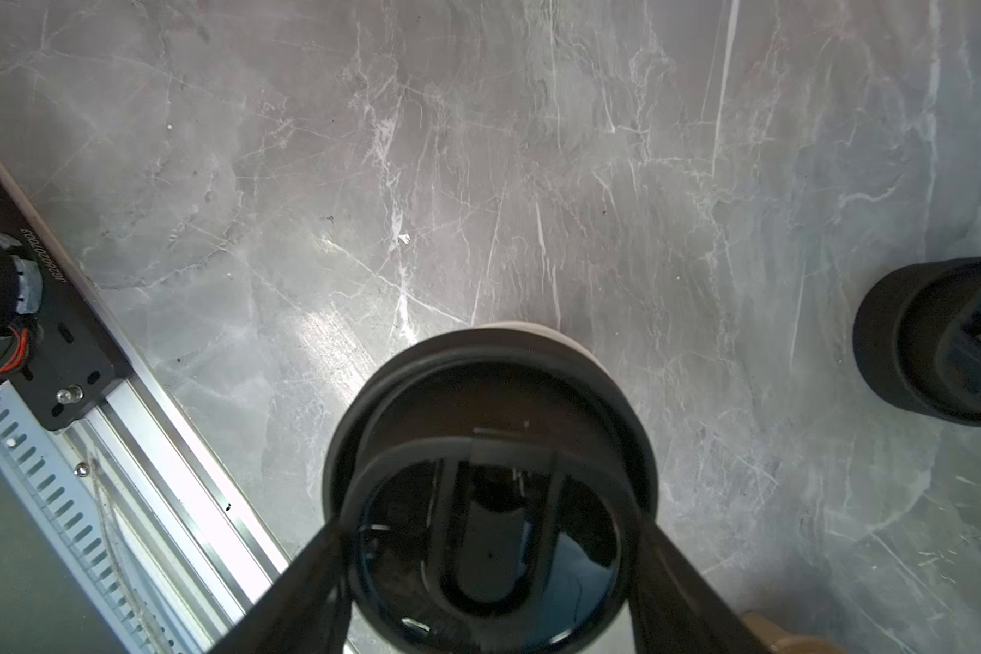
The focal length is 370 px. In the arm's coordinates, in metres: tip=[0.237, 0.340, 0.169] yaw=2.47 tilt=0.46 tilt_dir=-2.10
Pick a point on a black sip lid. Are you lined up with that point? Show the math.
Black sip lid: pixel (489, 407)
Where the gripper would land: (485, 526)
Gap right in the image ~ 0.002 m
Gap up in the image ~ 0.032 m
Image right, in the arm's axes = (cos(yaw), sin(yaw)) = (cos(2.47), sin(2.47)) = (-0.783, 0.622)
Image up, in the arm's axes = (-sin(yaw), cos(yaw)) = (-0.622, -0.783)
Move = gap right * image right + gap up * image up = 0.002 * (-0.783, 0.622) + 0.032 * (-0.622, -0.783) = (-0.021, -0.024) m
Target = tip + move = (0.237, 0.340) + (-0.021, -0.024) = (0.216, 0.316) m
Distance to move = sqrt((-0.021)**2 + (-0.024)**2) = 0.032 m
Lined up (within 0.02 m)? 0.032 >= 0.02, so no
